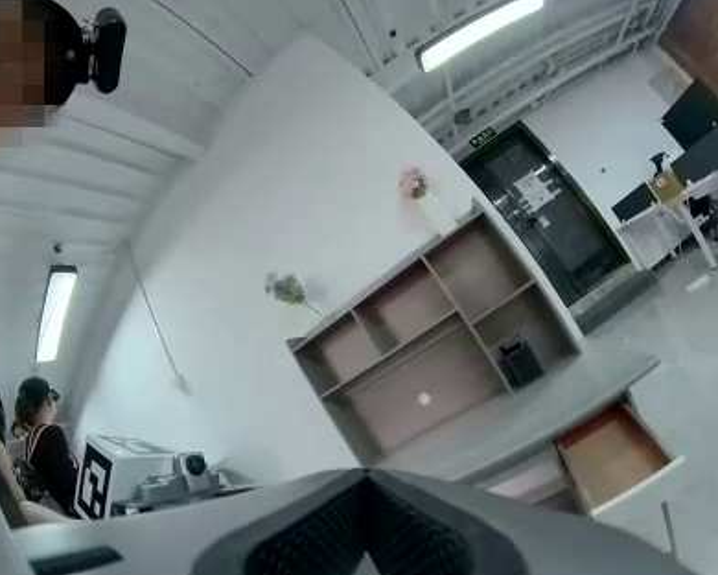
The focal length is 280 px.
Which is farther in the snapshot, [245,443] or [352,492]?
[245,443]

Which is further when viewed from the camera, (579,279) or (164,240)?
(579,279)

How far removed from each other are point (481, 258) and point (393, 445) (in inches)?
29.72

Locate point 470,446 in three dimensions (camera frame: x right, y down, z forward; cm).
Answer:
(28.6, 39.8, 59.8)

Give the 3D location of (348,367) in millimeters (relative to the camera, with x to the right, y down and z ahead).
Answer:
(-40, 307, 1032)

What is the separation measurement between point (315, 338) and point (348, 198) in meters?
0.571

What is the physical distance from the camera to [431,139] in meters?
1.010

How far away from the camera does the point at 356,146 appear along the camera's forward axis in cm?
111.8

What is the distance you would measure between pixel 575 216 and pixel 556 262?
0.592m

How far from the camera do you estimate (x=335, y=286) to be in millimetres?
1104

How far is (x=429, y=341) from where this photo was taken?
36.08 inches

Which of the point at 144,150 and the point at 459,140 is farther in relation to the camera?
the point at 459,140

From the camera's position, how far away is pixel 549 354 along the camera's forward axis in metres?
0.774

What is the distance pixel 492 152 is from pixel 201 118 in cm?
306.7

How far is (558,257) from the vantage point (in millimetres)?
2751

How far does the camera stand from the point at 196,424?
1.393 m

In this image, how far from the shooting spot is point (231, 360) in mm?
1294
